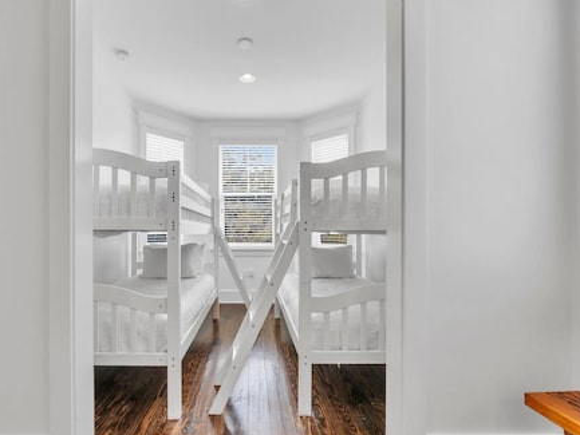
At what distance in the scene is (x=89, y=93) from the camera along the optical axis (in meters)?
1.65

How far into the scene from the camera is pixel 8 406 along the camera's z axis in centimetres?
147

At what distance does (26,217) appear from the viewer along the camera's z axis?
150 centimetres

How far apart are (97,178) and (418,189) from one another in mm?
1575

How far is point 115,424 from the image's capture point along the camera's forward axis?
1.89m

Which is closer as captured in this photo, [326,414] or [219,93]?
[326,414]

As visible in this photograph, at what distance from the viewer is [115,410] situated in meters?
2.05

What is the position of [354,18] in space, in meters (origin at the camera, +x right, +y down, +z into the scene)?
(0.44, -1.40, 2.91)

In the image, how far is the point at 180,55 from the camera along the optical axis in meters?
3.39

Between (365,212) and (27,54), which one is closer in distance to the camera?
(27,54)

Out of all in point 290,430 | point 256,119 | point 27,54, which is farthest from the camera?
point 256,119

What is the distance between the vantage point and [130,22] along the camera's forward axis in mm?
2867

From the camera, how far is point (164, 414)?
203cm

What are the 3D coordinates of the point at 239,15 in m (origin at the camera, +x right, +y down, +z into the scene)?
(-0.37, -1.42, 2.84)

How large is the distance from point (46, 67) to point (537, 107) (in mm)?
1935

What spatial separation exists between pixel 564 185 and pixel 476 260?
1.50 ft

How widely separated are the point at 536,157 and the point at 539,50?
1.39 ft

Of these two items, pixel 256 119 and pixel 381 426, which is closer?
pixel 381 426

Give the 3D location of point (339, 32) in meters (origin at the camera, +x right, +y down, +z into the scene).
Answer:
(0.36, -1.39, 3.10)

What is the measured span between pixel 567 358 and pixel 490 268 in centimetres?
46

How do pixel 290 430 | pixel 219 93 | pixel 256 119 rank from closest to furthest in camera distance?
1. pixel 290 430
2. pixel 219 93
3. pixel 256 119

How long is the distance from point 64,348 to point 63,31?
1.22m

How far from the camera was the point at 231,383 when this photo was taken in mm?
2073
